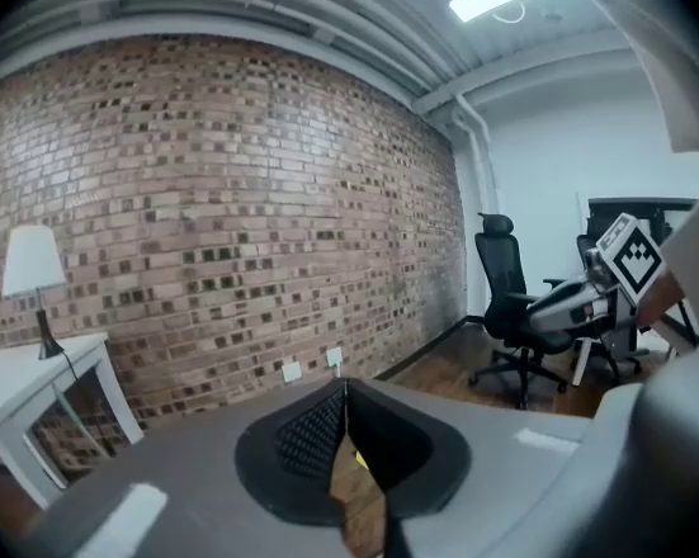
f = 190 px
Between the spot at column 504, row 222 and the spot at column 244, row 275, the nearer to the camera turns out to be the spot at column 244, row 275.
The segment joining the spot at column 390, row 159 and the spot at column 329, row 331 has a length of 129 centimetres.
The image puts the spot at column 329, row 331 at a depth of 101 centimetres.
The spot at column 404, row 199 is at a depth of 139 centimetres.
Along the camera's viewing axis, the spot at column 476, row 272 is 211 centimetres out.
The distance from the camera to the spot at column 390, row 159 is 129 centimetres.
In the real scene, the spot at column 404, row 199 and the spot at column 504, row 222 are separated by 77 centimetres, point to point.
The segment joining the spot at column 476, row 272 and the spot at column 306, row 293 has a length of 213 centimetres.
